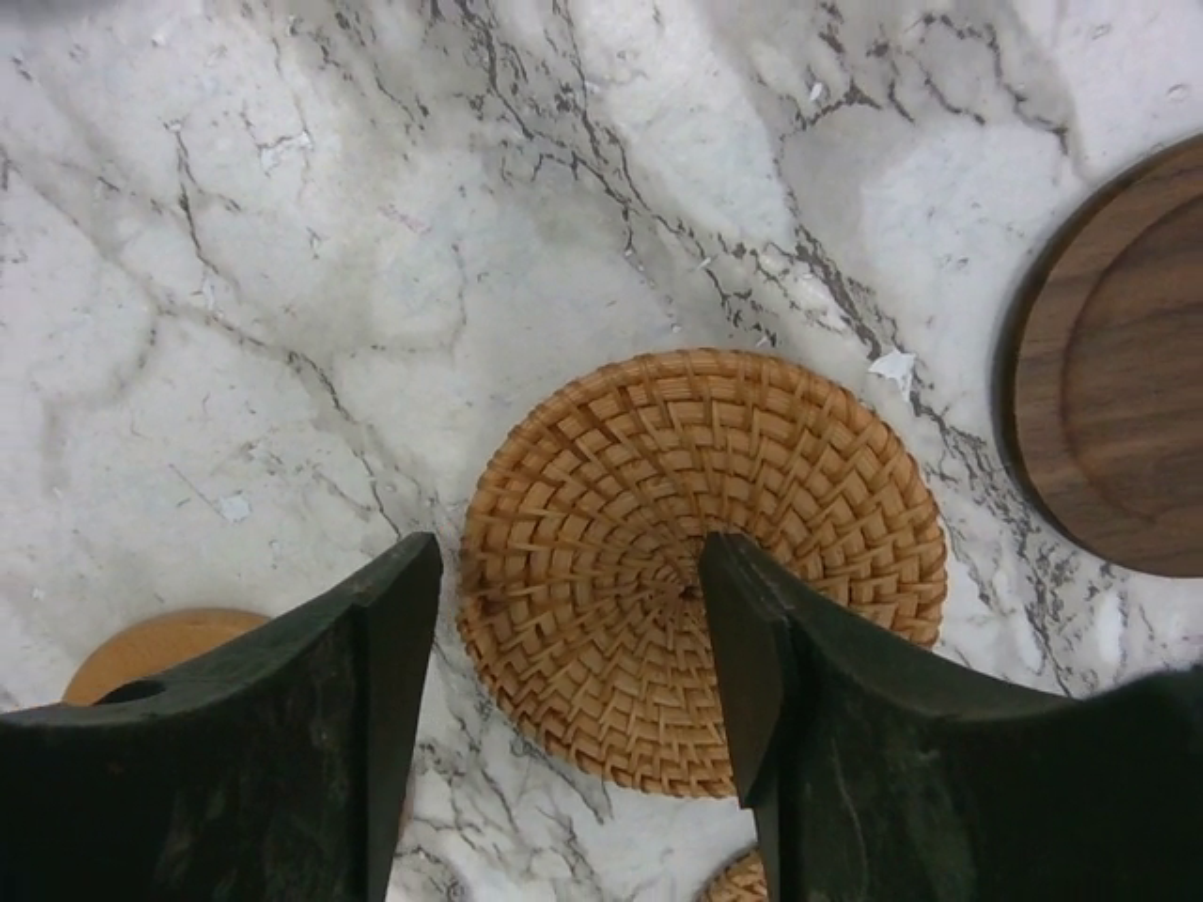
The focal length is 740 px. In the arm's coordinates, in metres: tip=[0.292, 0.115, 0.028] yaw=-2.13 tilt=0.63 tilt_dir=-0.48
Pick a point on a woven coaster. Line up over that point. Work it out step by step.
Woven coaster: at (630, 545)
Spot straight below the gripper: (575, 525)
Error right in the picture ≈ 0.012 m
Error up in the picture ≈ -0.004 m
Picture right, in the arm's axes = (cos(yaw), sin(yaw)) = (cos(-2.13), sin(-2.13)) = (-0.531, -0.848)
Picture up, in the arm's axes = (-sin(yaw), cos(yaw)) = (0.848, -0.531)
Move = error right × picture right + error up × picture up = 0.012 × (-0.531, -0.848) + (-0.004) × (0.848, -0.531) = (-0.010, -0.008) m
New position = tip + move = (0.292, 0.115) + (-0.010, -0.008) = (0.282, 0.107) m
Distance to move = √((-0.010)² + (-0.008)²) = 0.013 m
Lined up to begin with (within 0.02 m)? 0.013 < 0.02, so yes
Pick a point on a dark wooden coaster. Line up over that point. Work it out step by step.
Dark wooden coaster: at (1121, 376)
Spot straight below the gripper: (575, 525)
Error right in the picture ≈ 0.109 m
Error up in the picture ≈ 0.034 m
Picture right, in the arm's axes = (cos(yaw), sin(yaw)) = (cos(-2.13), sin(-2.13)) = (-0.531, -0.848)
Picture up, in the arm's axes = (-sin(yaw), cos(yaw)) = (0.848, -0.531)
Move = error right × picture right + error up × picture up = 0.109 × (-0.531, -0.848) + 0.034 × (0.848, -0.531) = (-0.029, -0.110) m
New position = tip + move = (0.292, 0.115) + (-0.029, -0.110) = (0.263, 0.005) m
Distance to move = √((-0.029)² + (-0.110)²) = 0.114 m
Lined up to begin with (within 0.02 m)? 0.114 ≥ 0.02, so no
